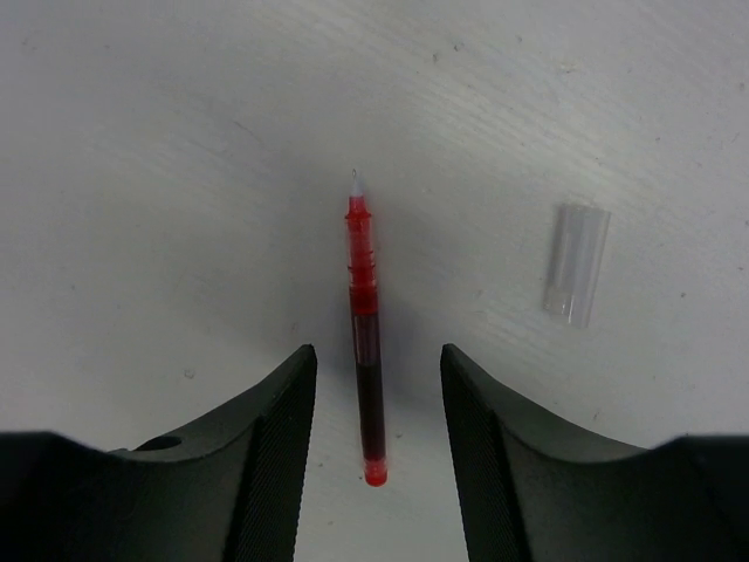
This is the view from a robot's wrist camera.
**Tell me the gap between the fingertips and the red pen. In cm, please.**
1.7 centimeters.

